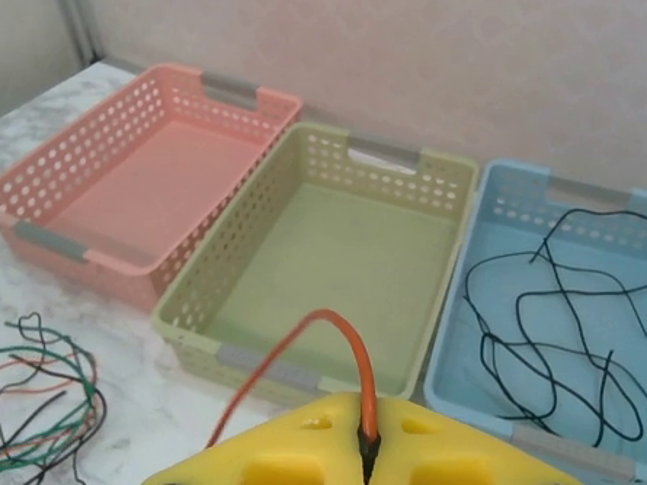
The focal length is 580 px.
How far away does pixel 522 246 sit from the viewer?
602 mm

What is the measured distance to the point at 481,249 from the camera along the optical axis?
600 millimetres

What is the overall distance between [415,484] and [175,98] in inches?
28.77

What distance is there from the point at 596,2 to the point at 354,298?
35.6cm

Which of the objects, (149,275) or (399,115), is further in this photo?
(399,115)

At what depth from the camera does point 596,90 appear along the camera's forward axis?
0.546m

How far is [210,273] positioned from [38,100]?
0.469 m

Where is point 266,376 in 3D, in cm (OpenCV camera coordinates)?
(-4.0, 9.7, 42.4)

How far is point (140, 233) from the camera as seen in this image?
628 mm

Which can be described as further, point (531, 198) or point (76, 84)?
point (76, 84)

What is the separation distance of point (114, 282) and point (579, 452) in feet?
1.317

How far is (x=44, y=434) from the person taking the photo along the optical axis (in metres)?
0.480

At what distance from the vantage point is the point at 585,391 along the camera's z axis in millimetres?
487

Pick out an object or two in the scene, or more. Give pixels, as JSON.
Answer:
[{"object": "orange cable", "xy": [368, 382]}]

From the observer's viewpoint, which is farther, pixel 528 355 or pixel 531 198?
pixel 531 198

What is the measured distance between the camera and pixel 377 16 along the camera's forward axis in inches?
24.33

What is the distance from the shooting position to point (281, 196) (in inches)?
24.91

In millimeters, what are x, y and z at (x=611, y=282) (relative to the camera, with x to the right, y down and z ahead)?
(292, 41, 565)
